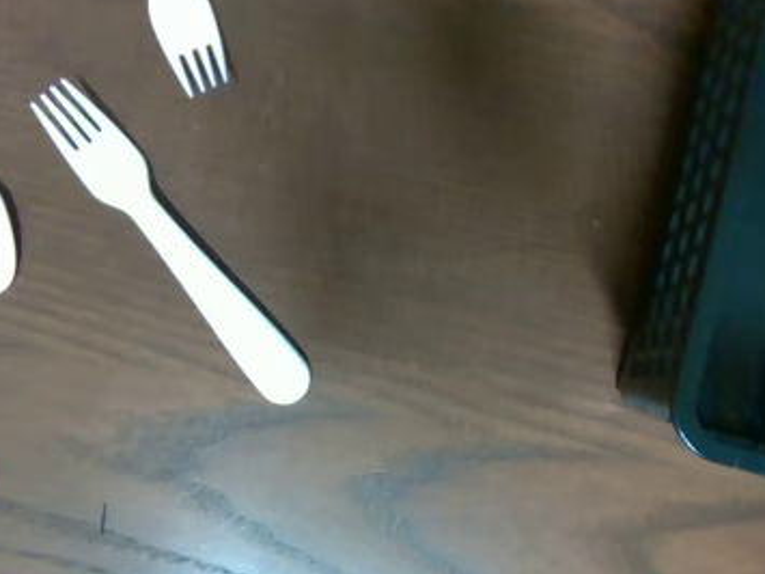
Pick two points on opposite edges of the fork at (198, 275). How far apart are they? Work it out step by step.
Real span ≈ 16.7 cm
Opposite edges: (50, 89), (298, 400)
Span in the image = √((298 - 50)² + (400 - 89)²) = 398 px
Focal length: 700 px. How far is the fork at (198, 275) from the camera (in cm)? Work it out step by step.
Depth = focal length · real span / span in the image = 700 · 16.7 / 398 = 29.4 cm
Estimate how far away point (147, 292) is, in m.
0.296
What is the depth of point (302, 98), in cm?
29.9
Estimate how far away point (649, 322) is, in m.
0.283
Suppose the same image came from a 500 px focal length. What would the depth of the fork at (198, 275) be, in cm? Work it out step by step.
Depth = focal length · real span / span in the image = 500 · 16.7 / 398 = 21.0 cm
